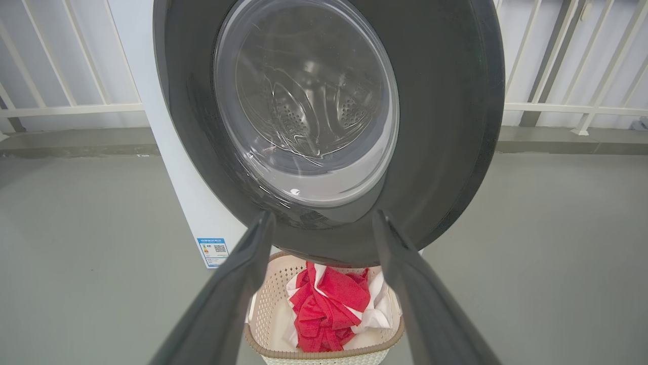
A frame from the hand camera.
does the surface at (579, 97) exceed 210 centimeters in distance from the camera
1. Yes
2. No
2. No
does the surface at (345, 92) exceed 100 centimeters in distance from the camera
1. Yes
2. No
2. No
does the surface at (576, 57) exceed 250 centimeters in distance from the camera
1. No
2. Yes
1. No
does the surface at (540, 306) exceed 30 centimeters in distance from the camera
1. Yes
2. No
1. Yes
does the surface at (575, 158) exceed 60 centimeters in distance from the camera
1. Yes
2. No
1. Yes
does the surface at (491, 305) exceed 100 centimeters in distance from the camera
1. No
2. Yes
1. No
